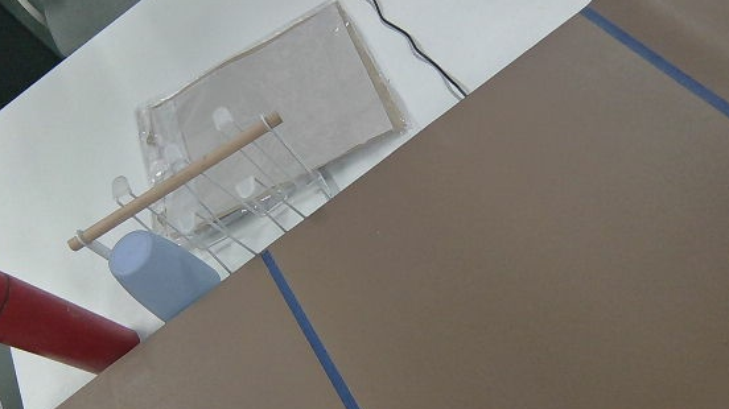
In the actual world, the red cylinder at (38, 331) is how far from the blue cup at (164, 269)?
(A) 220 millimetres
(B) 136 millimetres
B
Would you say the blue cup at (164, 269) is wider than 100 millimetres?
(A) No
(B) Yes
A
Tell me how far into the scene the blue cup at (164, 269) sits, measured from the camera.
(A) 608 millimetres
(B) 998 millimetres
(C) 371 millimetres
A
